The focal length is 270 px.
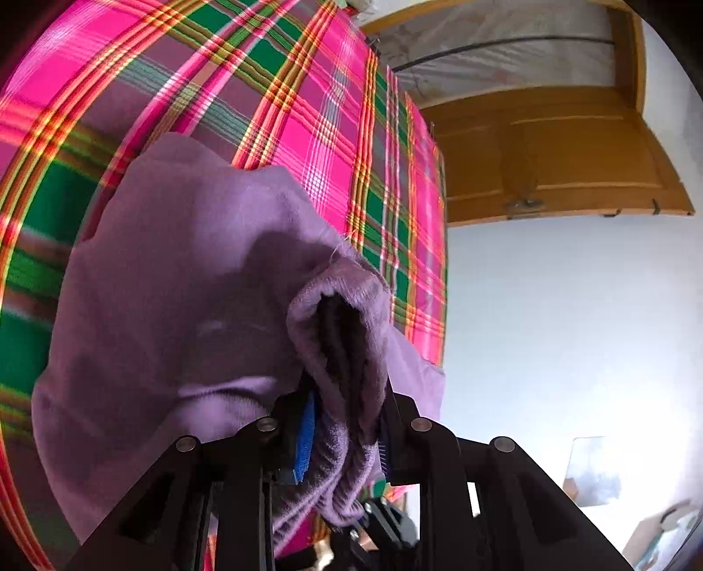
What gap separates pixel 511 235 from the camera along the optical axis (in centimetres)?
125.2

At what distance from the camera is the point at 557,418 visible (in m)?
0.865

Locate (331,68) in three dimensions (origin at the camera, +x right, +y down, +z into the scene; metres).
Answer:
(-0.024, -0.268, 0.256)

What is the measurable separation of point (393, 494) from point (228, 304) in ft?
1.178

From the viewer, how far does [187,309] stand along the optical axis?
0.117 metres

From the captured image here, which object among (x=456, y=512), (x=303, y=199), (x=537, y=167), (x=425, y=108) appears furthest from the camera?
(x=425, y=108)

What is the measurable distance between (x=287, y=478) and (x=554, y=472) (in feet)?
4.757

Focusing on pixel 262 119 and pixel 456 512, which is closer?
pixel 456 512

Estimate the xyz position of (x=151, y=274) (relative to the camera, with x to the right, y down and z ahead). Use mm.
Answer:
(-93, -7, 102)

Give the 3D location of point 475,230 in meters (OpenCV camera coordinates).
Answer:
(0.687, -0.314, 1.387)

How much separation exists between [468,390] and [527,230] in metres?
0.882

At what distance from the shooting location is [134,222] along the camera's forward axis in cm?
9.4

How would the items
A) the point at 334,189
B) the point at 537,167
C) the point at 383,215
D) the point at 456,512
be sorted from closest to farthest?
1. the point at 456,512
2. the point at 334,189
3. the point at 383,215
4. the point at 537,167

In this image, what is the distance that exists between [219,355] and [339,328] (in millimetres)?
68

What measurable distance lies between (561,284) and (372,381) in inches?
54.09

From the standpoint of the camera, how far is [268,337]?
5.58 inches

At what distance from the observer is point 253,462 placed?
5.9cm

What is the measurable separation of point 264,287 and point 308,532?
23.0 centimetres

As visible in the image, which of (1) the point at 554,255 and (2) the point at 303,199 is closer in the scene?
(2) the point at 303,199

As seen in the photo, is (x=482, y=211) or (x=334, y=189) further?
(x=482, y=211)

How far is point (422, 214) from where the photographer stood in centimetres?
43.8

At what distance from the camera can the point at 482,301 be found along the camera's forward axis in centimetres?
126.2

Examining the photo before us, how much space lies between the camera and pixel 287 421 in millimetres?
80
